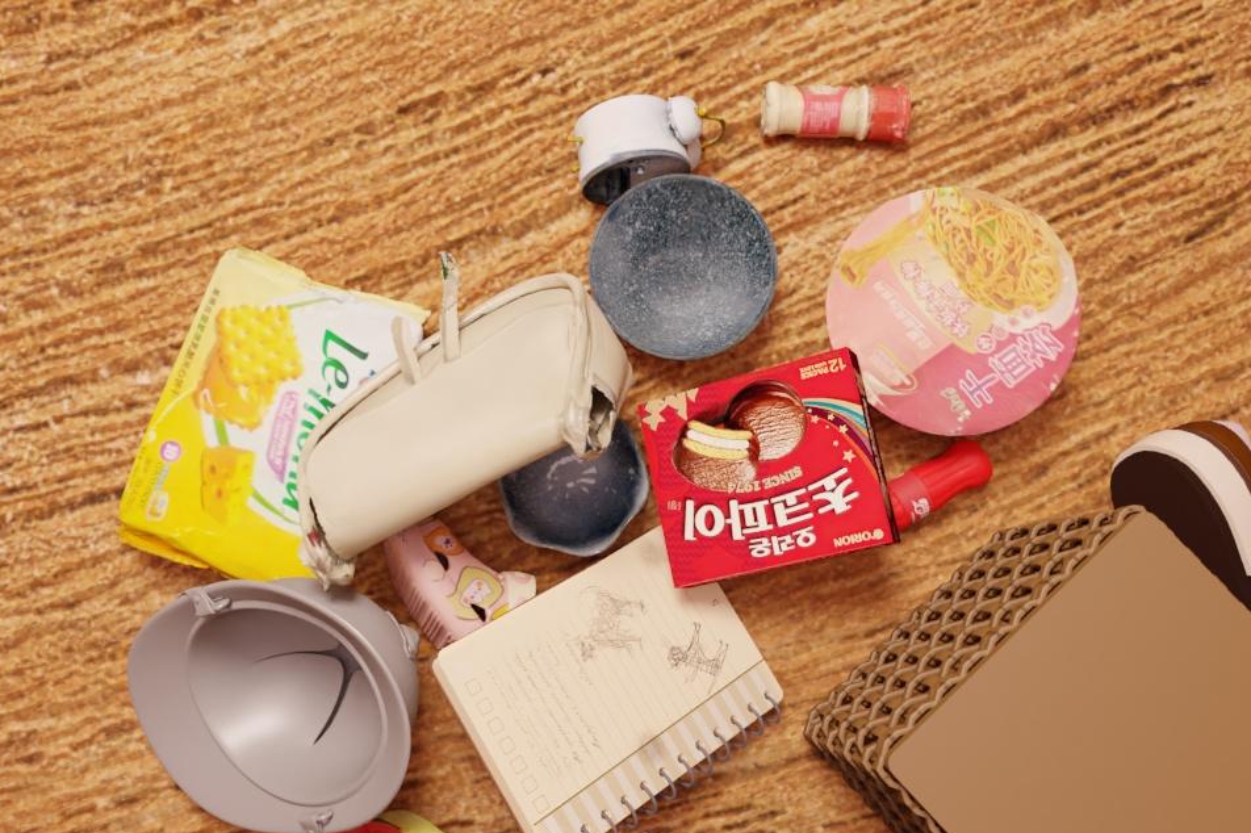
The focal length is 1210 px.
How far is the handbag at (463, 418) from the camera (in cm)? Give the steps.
Endpoints: (299, 521), (625, 350)
Real size ~ 23.8 cm
Size in pixels = sqrt((625 - 299)**2 + (521 - 350)**2) = 368 px
Distance = focal length * real size / size in pixels = 1210 * 23.8 / 368 = 78.3 cm
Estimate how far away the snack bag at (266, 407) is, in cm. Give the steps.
Endpoints: (324, 284), (203, 568)
Real size ~ 22.6 cm
Size in pixels = sqrt((324 - 203)**2 + (568 - 284)**2) = 309 px
Distance = focal length * real size / size in pixels = 1210 * 22.6 / 309 = 88.5 cm
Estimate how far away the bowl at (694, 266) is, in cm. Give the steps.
Endpoints: (588, 266), (777, 266)
Real size ~ 14.0 cm
Size in pixels = 777 - 588 = 189 px
Distance = focal length * real size / size in pixels = 1210 * 14.0 / 189 = 89.6 cm
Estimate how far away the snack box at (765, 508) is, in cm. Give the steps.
Endpoints: (653, 494), (876, 444)
Real size ~ 15.8 cm
Size in pixels = sqrt((876 - 653)**2 + (494 - 444)**2) = 229 px
Distance = focal length * real size / size in pixels = 1210 * 15.8 / 229 = 83.5 cm
